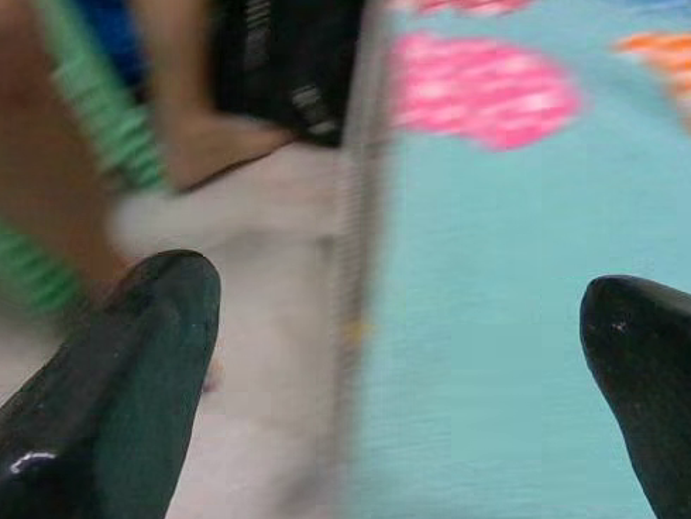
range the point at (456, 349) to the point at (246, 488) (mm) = 512
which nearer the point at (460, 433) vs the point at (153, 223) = point at (460, 433)
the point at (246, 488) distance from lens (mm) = 649
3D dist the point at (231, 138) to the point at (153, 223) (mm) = 188
